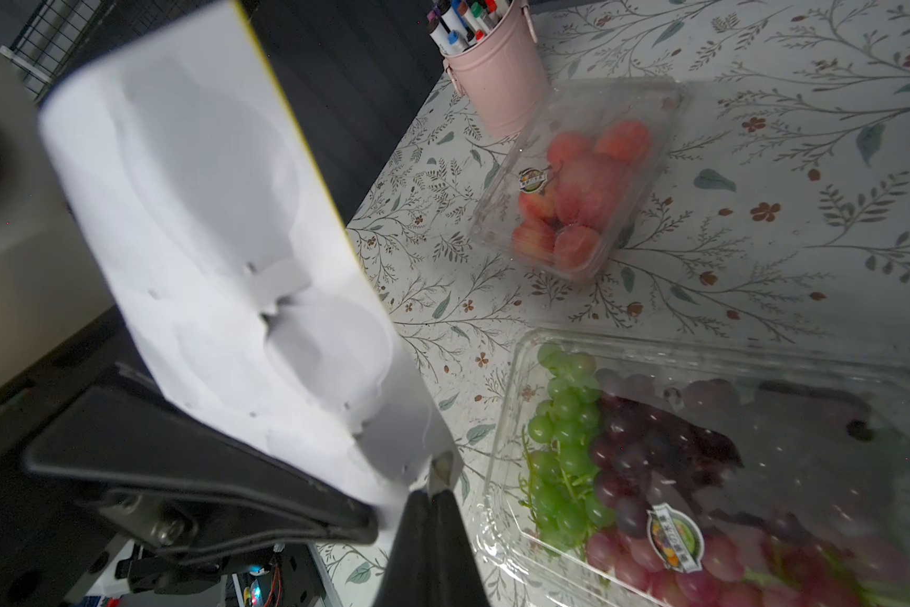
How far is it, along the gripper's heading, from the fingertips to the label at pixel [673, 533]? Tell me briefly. Around 3.7 centimetres forward.
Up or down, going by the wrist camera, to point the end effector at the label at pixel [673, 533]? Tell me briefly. Looks like down.
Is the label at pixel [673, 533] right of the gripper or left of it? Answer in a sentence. Pretty sure it's right.
